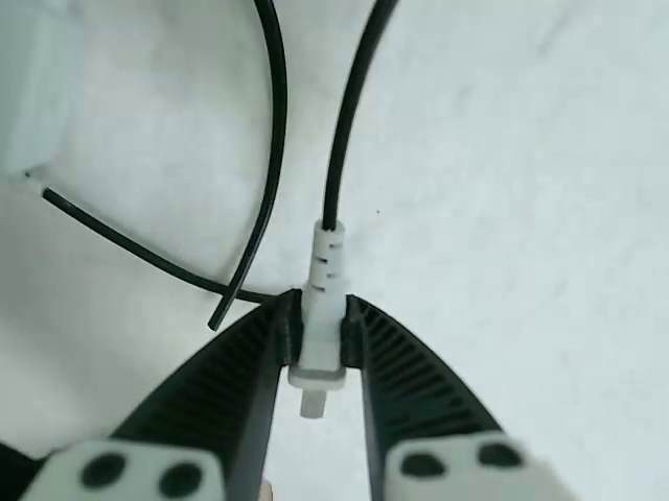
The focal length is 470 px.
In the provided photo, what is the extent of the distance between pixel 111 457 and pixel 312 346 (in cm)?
6.4

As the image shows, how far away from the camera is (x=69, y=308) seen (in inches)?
8.04

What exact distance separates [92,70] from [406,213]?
118 millimetres

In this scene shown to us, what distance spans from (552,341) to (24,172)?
21.9cm

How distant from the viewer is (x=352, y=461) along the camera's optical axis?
0.240m

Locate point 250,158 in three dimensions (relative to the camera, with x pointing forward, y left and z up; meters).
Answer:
(0.169, 0.034, 0.033)

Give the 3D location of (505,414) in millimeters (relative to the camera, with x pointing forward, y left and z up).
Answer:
(222, -75, -77)

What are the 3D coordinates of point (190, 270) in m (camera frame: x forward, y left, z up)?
(0.193, 0.063, -0.008)

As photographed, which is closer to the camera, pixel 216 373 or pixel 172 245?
pixel 216 373

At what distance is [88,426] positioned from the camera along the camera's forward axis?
9.28 inches

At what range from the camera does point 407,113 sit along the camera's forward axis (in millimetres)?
159

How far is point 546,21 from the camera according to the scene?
143 mm

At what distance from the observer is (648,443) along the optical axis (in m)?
0.228

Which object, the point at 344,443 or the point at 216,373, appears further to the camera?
the point at 344,443

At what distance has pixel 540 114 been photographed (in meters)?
0.157

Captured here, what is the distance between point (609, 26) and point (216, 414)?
154 mm

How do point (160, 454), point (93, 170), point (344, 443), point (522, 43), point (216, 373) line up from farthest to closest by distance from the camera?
1. point (344, 443)
2. point (93, 170)
3. point (522, 43)
4. point (216, 373)
5. point (160, 454)

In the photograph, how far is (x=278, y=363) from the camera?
0.395 ft

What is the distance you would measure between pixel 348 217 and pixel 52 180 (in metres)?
0.112

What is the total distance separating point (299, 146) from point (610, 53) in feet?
0.341

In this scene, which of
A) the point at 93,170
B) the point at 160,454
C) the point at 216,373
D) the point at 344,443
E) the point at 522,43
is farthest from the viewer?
the point at 344,443

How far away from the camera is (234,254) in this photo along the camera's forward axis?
0.619 feet

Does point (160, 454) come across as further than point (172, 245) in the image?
No
